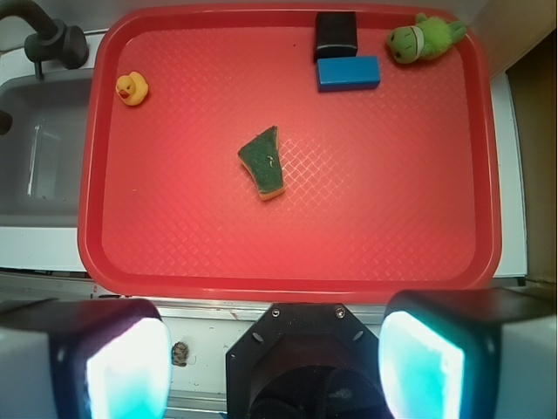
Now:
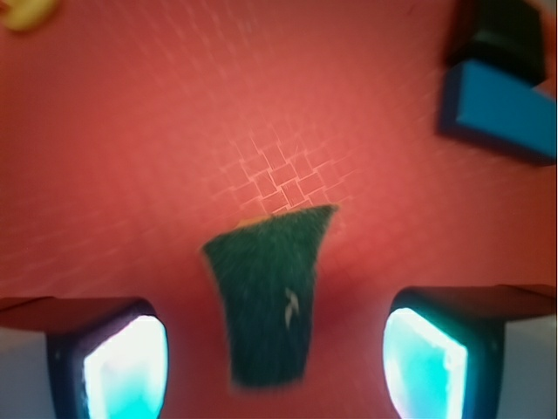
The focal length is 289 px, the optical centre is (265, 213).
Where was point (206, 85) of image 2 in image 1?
[220, 105]
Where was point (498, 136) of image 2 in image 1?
[341, 83]
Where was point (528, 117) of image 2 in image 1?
[354, 70]
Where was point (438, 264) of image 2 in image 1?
[335, 144]
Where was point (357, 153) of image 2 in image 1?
[287, 111]
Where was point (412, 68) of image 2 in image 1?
[301, 69]
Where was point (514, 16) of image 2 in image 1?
[335, 30]
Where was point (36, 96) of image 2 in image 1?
[154, 128]
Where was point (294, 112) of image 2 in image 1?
[256, 103]
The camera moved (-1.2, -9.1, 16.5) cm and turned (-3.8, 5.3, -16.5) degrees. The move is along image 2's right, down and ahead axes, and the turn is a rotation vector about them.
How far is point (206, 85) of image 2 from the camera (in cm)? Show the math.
Same point in image 1: (220, 105)
Lens distortion: small
With the camera's turn undone = (220, 105) rotated by (3.8, -5.3, 16.5) degrees = (228, 68)
Shift in x = 228 - 206 = 22 px
Pixels from centre = 228 - 265 = -37 px
Depth = (focal length · move right - pixels from centre · move ahead) / shift = (289 · (-1.2) - (-37) · 16.5) / 22 = (-346.8 - (-610.5)) / 22 = 263.7 / 22 = 12.0 cm
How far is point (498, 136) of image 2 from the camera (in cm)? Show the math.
Same point in image 1: (341, 83)
Lens distortion: too large to triangulate
Estimated depth ≈ 11.3 cm
